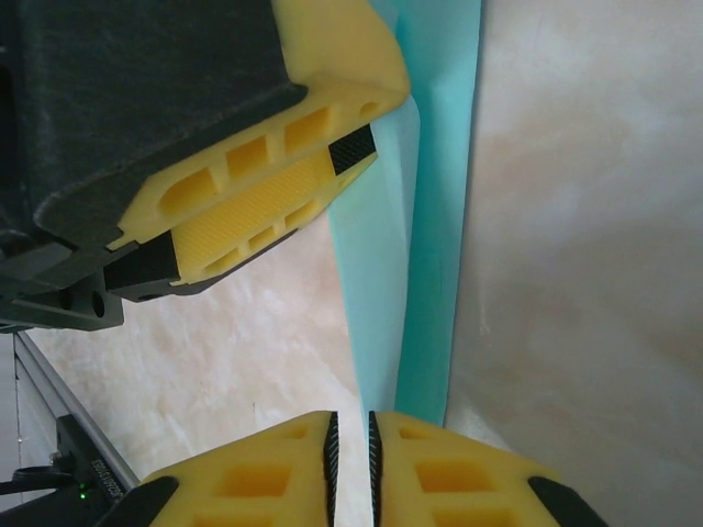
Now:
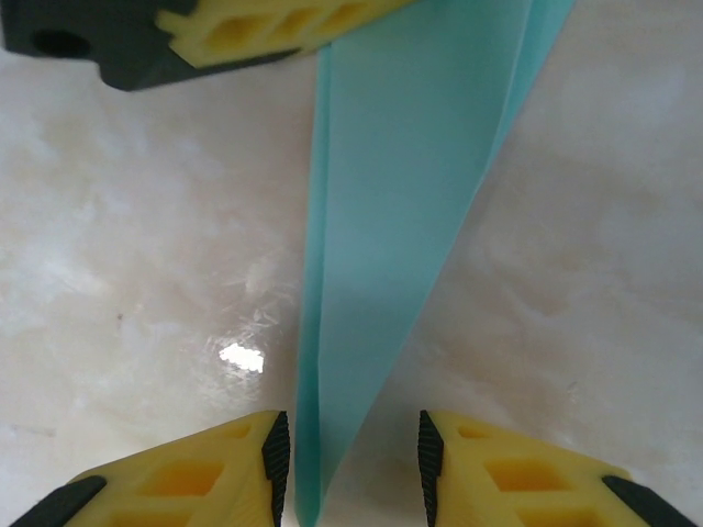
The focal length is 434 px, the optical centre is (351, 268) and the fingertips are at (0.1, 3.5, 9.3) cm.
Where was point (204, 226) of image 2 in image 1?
[281, 347]
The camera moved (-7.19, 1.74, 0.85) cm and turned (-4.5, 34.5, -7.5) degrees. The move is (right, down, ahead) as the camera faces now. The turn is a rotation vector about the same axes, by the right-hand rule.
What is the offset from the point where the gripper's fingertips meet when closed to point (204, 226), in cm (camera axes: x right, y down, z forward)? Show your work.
Match in image 1: (281, 347)
Lens distortion: small
Without the rotation = (281, 347) rotated by (4.5, -34.5, 7.5) degrees = (-72, 299)
Parallax in x = -72 - 204 = -276 px
Pixels from centre = -72 - 351 = -423 px
Depth = (focal length * move right - pixels from centre * move ahead) / parallax = (434 * (-7.19) - (-423) * 0.85) / (-276) = (-3120.46 - (-359.55)) / (-276) = -2760.91 / (-276) = 10.0 cm
Right of the camera = (x - centre x) * depth / focal length = (204 - 351) * 10.0 / 434 = -3.4 cm
Down from the camera = (y - centre y) * depth / focal length = (226 - 268) * 10.0 / 434 = -1.0 cm
From the fingertips = (right, down, depth) - fingertips = (-3.4, -1.0, 10.0) - (0.1, 3.5, 9.3) = (-3.5, -4.5, 0.7) cm
Would the fingertips close on that exact spot? no
